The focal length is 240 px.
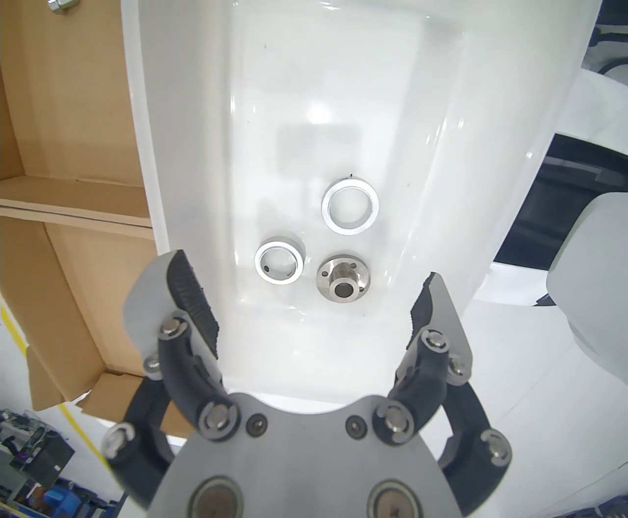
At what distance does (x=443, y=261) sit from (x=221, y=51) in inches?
10.41

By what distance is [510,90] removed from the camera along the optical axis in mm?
164

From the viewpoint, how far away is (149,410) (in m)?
0.070

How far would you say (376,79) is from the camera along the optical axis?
0.555 ft

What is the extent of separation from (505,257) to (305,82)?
2.185ft

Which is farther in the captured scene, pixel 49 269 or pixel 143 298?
pixel 49 269

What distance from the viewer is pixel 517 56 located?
0.153m

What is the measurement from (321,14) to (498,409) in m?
2.103

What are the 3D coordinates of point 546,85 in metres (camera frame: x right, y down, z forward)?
(0.186, -0.137, 0.158)

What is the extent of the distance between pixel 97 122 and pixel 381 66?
9.67 inches

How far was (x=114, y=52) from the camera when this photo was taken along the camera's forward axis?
16.8 cm

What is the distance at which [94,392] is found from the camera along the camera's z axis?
1.119 feet

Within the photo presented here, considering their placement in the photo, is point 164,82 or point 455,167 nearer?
point 164,82

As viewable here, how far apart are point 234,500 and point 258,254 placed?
19.7 centimetres

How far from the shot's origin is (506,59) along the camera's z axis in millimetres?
155

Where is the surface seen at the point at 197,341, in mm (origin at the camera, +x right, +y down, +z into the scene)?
(-38, 27, 81)

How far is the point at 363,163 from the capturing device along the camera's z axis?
0.648ft

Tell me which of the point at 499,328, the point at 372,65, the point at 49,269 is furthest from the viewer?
the point at 499,328

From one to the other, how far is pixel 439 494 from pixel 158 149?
6.63 inches

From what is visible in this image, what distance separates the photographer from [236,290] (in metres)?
0.266

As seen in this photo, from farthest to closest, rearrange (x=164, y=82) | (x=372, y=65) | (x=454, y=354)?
(x=372, y=65)
(x=164, y=82)
(x=454, y=354)

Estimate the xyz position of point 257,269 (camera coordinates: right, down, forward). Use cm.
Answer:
(-4.9, 0.7, 23.8)
